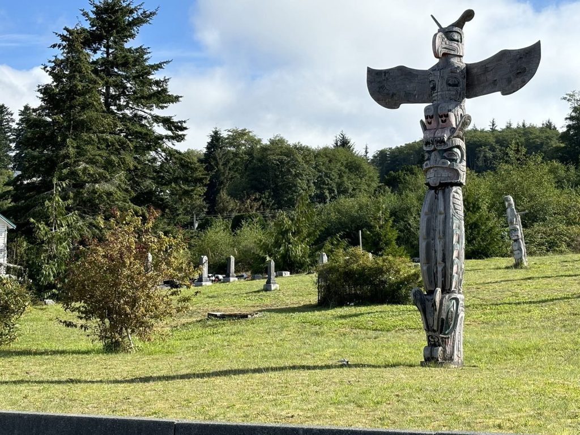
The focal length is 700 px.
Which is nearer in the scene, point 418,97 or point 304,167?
point 418,97

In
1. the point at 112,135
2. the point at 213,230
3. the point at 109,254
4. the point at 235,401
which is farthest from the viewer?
the point at 213,230

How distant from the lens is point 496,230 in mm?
35094

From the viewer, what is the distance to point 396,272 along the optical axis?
63.8ft

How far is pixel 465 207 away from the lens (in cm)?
3606

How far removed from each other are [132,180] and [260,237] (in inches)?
322

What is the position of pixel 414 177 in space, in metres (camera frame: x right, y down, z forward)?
(9.58, -3.08, 53.59)

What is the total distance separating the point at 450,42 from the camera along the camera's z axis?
1027 cm

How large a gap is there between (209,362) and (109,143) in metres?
26.4

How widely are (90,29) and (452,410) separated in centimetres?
3737

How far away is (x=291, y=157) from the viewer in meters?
61.2

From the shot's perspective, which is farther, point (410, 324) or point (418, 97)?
point (410, 324)

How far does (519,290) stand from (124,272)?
36.3ft

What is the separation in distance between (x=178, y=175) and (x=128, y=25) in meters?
9.15

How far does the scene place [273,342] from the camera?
14.2 m

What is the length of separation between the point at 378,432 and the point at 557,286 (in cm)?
1596

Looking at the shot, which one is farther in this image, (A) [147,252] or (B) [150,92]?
(B) [150,92]

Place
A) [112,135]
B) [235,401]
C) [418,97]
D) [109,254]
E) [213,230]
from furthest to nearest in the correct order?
1. [213,230]
2. [112,135]
3. [109,254]
4. [418,97]
5. [235,401]

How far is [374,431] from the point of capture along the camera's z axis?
5164 millimetres

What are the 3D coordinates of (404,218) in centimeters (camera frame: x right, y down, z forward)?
(706, 5, 4284)

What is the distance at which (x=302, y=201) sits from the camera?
36562 mm

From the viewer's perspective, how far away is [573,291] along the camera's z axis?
716 inches

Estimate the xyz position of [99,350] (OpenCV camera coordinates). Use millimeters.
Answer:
(-3978, 2772, 14523)
